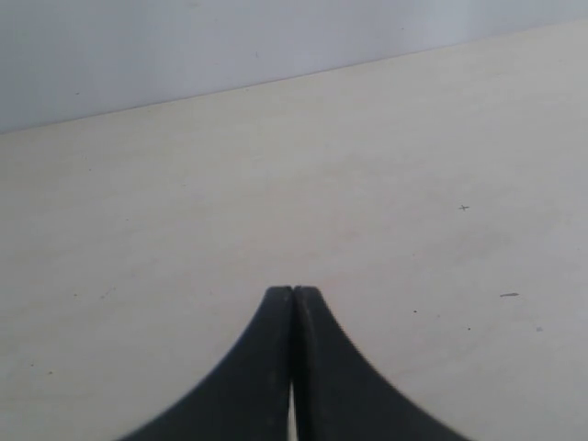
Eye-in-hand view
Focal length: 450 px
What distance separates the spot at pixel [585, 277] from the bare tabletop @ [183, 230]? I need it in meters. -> 0.335 meters
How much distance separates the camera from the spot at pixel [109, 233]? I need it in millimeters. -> 425 millimeters
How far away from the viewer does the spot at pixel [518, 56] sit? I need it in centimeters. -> 72.1 centimeters
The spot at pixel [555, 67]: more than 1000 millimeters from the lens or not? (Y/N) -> N
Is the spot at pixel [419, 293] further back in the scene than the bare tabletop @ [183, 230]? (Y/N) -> N
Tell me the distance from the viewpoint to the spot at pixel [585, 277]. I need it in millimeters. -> 346 millimeters
